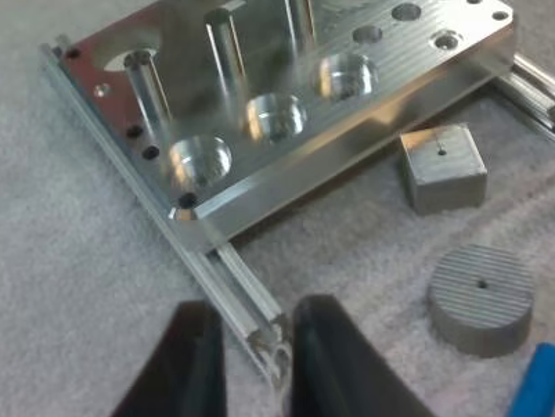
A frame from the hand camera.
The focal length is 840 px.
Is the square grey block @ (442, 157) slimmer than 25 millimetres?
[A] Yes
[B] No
[B]
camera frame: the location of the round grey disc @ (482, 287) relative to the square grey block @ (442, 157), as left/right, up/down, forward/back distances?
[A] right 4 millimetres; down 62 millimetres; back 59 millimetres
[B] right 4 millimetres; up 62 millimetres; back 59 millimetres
[A]
